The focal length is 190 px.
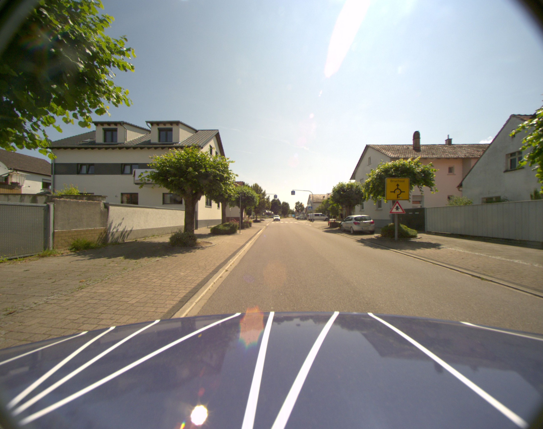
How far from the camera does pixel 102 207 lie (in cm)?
820

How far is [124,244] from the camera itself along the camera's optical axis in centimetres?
898

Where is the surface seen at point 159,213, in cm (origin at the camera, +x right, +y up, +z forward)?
(-708, 16, 1192)

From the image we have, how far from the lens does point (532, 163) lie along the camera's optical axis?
4516mm

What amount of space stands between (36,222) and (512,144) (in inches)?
872

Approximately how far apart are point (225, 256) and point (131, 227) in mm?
5804

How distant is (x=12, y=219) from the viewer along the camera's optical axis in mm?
5387

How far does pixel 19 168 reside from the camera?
2216cm

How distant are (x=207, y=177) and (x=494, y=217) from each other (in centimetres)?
1418

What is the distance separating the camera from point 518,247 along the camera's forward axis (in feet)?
26.5

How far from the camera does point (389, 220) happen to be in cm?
1829

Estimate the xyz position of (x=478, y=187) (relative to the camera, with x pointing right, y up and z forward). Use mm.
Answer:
(13884, 1991, 12867)

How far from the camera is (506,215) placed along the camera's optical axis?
355 inches

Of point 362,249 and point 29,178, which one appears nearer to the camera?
point 362,249

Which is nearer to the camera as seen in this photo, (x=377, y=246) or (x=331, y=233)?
(x=377, y=246)

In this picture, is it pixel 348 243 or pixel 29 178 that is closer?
pixel 348 243

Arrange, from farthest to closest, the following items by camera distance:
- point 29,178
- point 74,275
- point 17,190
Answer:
point 29,178
point 17,190
point 74,275

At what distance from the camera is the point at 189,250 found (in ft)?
27.2

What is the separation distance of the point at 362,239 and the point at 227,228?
30.6 feet

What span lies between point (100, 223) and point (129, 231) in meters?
1.68

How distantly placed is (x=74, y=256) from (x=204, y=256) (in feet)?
14.0

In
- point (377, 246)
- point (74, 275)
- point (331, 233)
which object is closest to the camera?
point (74, 275)

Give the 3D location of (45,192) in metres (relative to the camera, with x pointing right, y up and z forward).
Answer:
(-29.22, 3.15, 24.57)
